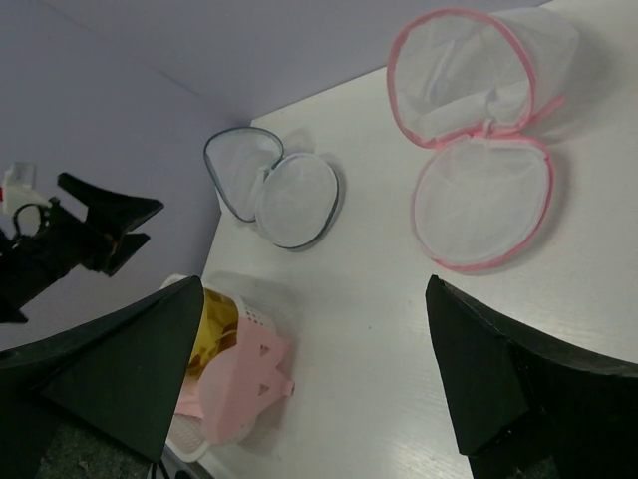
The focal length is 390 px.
camera depth of the spot at (15, 203) (cm): 46.0
the spot at (223, 148) ↔ the spot at (47, 251) distance (cm): 34.5
the spot at (297, 236) depth from viewpoint (cm): 63.3
lens-to-spot at (223, 148) distance (cm): 70.7
